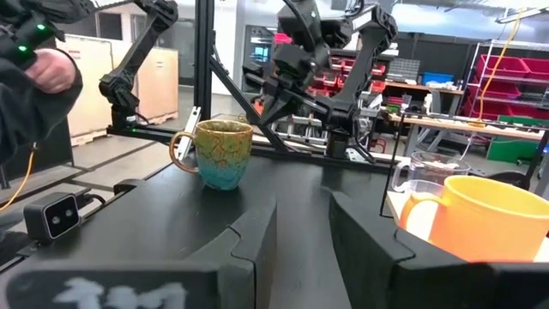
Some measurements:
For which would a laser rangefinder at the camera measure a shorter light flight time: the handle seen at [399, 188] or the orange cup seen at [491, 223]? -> The orange cup.
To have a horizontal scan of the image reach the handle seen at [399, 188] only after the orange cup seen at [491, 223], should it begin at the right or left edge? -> Right.
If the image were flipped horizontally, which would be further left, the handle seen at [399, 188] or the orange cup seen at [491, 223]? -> The orange cup.
